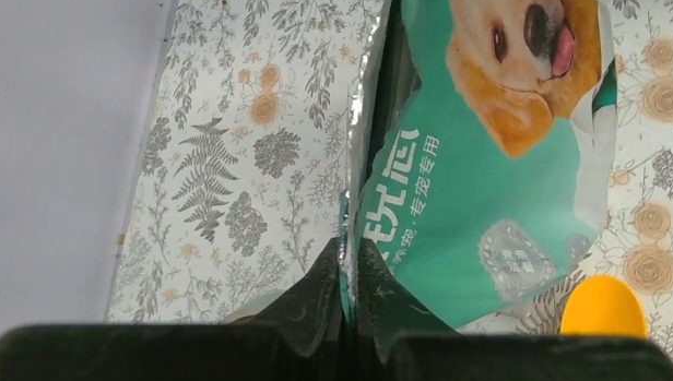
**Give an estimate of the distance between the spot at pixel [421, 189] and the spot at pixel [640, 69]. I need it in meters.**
0.360 meters

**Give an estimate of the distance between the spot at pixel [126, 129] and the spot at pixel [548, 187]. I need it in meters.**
0.588 meters

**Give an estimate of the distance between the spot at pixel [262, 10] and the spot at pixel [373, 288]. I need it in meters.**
0.568 meters

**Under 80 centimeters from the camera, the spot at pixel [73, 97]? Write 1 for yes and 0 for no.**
1

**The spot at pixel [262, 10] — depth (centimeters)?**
60.0 centimeters

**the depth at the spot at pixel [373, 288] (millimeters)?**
100 millimeters

